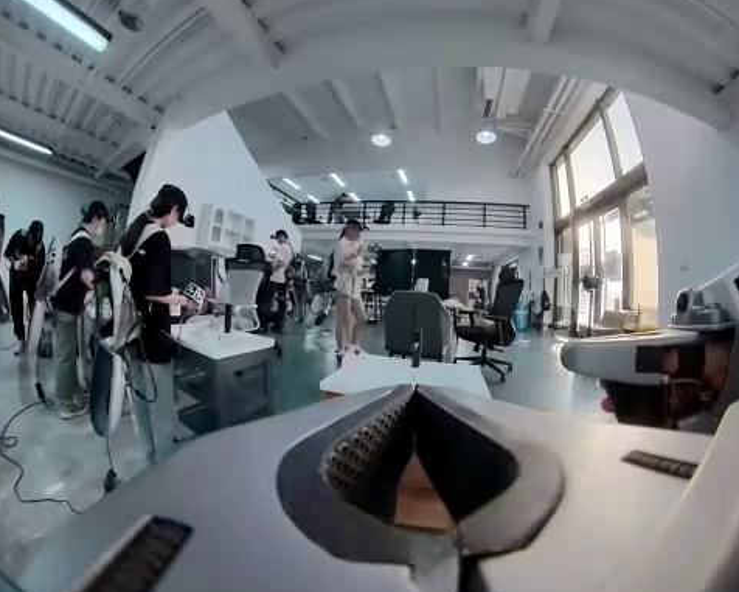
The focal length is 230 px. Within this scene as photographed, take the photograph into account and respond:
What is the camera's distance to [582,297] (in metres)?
3.509

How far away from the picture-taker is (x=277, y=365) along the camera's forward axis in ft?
7.615

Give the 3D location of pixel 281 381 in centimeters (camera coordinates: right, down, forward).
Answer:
(-75.5, 73.0, 196.5)

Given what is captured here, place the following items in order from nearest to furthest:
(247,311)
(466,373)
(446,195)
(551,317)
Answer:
(466,373)
(247,311)
(551,317)
(446,195)

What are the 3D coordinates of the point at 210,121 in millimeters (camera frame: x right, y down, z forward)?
(-2700, -2670, 2914)

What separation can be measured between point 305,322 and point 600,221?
605.6 centimetres

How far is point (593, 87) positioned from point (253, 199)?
6.703 m

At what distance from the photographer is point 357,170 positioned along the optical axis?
23.006 feet

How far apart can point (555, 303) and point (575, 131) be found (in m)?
4.076

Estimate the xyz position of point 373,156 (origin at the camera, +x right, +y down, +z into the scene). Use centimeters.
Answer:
(0.9, -451.9, 684.5)

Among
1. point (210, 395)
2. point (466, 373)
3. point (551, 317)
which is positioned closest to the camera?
point (466, 373)

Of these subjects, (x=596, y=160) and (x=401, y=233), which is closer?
(x=596, y=160)

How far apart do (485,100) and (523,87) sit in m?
1.028

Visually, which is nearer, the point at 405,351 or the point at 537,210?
the point at 405,351

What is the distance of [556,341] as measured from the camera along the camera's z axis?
3.442m

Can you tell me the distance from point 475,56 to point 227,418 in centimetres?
254.8

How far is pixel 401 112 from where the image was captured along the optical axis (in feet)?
18.574

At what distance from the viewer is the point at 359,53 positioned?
1.138 meters

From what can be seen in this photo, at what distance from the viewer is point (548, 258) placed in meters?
4.625

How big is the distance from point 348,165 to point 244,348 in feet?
24.498

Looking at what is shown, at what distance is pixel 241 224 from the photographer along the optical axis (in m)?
3.989

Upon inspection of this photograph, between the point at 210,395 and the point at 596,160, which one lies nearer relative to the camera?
the point at 210,395

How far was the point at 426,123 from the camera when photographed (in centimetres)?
594.6
